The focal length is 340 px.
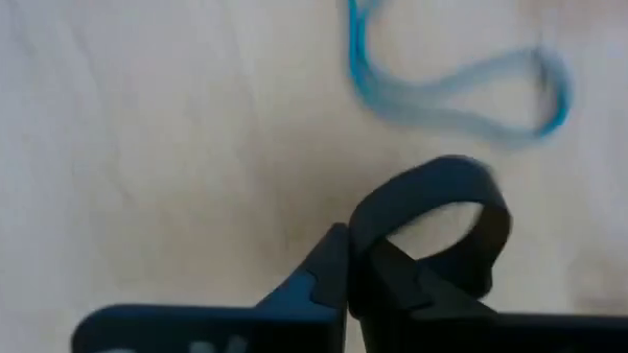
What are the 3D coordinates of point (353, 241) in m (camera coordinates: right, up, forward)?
(0.011, -0.018, 0.095)

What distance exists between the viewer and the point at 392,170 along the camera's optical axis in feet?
0.37

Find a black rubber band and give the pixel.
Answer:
(437,202)

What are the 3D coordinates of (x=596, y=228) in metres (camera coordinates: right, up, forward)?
(0.099, -0.018, 0.119)

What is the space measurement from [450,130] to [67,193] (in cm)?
12.8

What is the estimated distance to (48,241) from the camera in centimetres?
10.8

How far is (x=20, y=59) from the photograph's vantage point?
0.10 m

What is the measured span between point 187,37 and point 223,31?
0.45 inches

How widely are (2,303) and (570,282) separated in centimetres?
19.3

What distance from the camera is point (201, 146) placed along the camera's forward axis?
4.32 inches

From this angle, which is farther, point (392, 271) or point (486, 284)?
point (486, 284)

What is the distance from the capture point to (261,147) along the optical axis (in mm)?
111

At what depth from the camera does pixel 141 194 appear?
10.9 centimetres

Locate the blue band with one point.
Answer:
(452, 91)

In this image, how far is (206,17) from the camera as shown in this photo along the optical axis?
0.11 metres

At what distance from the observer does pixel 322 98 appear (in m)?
0.11

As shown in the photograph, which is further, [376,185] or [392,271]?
[376,185]

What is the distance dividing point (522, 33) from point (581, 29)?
0.067 ft
